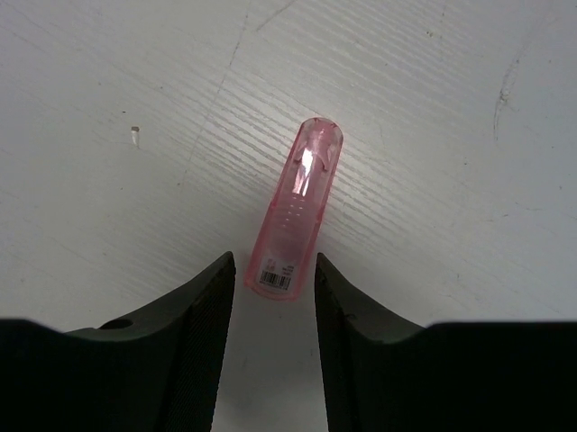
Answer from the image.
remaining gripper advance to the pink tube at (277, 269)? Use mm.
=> 7
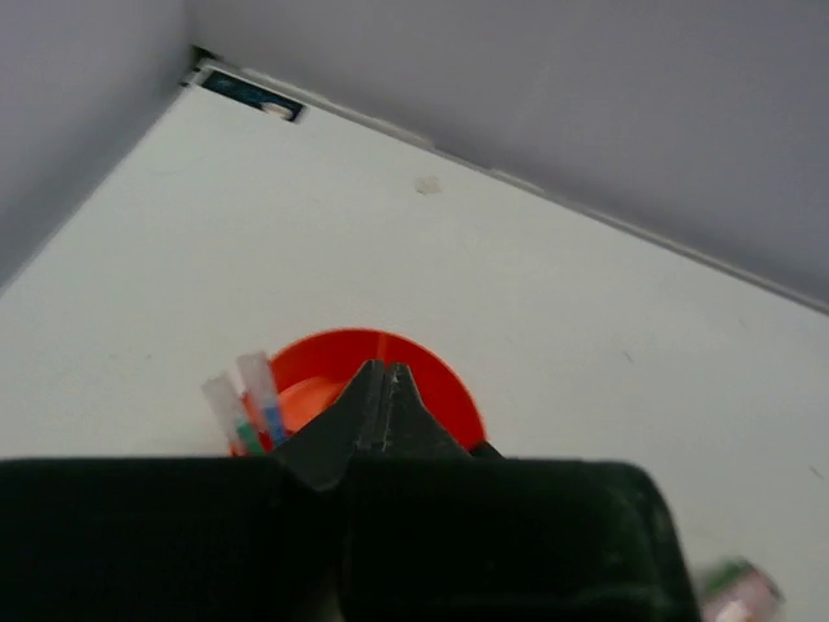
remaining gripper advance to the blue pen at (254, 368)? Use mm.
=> 65
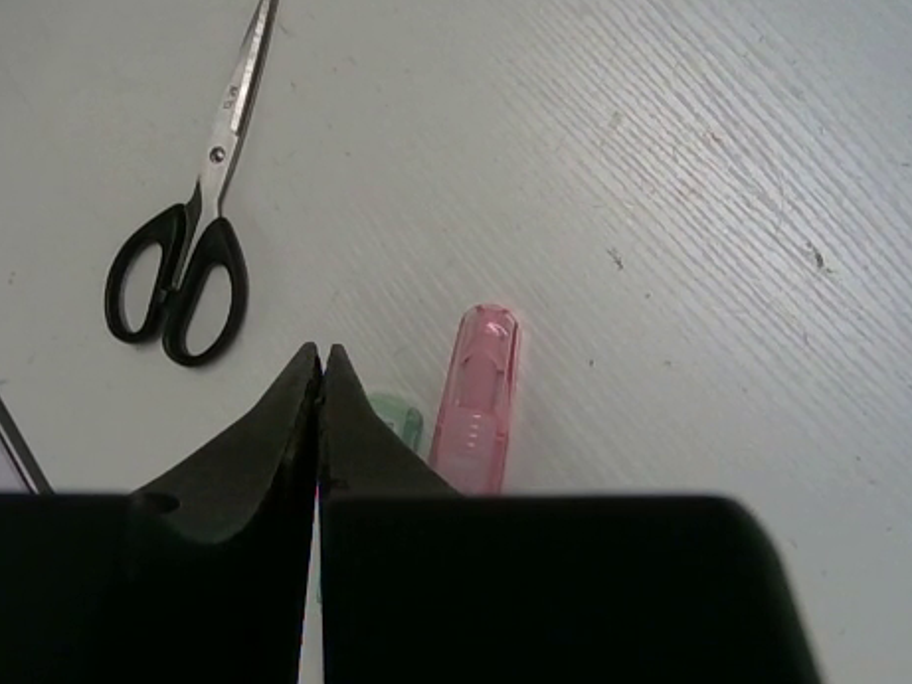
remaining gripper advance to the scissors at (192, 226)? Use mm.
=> 138
